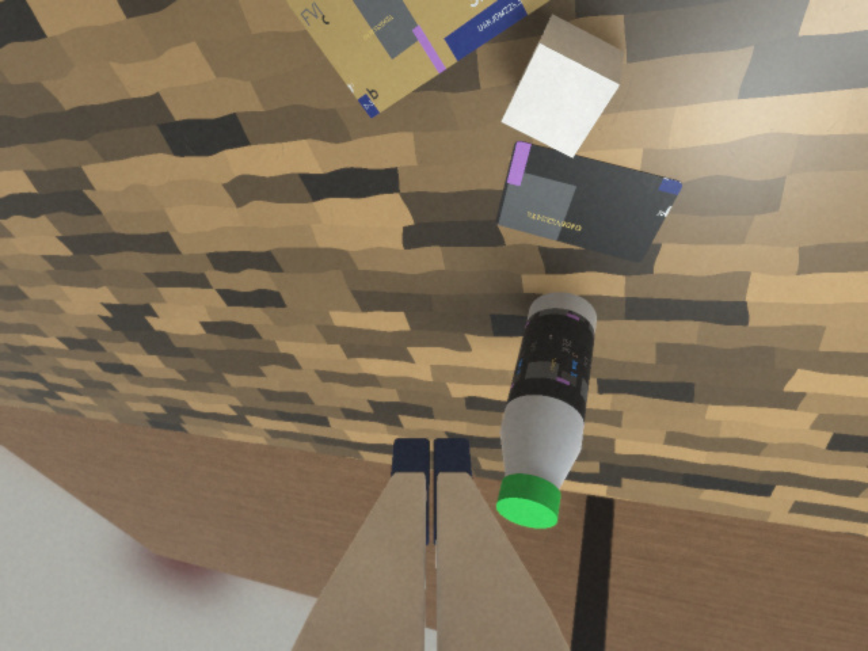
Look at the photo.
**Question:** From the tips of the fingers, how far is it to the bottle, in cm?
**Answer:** around 15.1 cm

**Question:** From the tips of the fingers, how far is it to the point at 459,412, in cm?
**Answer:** around 33.5 cm

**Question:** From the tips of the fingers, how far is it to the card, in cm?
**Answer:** around 19.5 cm

